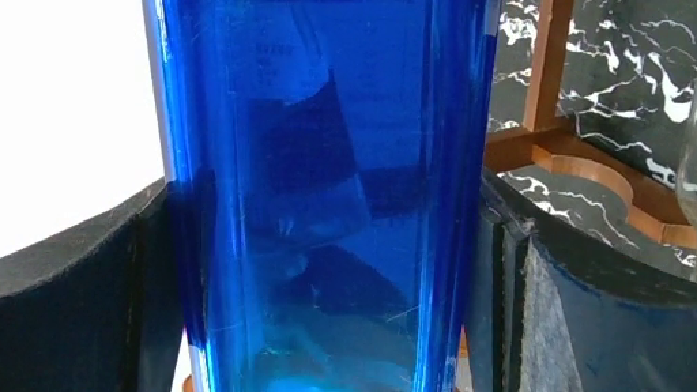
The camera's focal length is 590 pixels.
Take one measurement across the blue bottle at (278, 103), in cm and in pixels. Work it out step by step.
Actual size ≈ 5.8 cm
Endpoints: (161, 103), (486, 103)
Size in pixels = 486 − 161 = 325 px
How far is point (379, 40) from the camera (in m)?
0.10
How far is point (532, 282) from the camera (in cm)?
8.5
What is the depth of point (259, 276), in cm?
11.1
